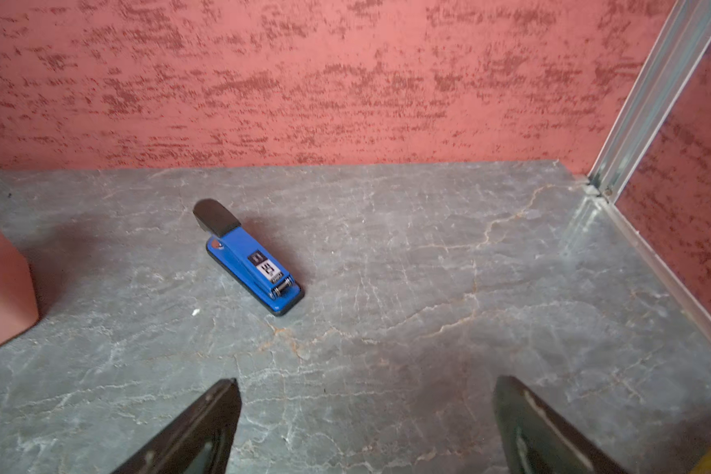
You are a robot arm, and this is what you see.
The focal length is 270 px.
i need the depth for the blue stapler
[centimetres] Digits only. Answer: 26.9
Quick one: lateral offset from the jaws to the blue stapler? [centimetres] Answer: left 12.8
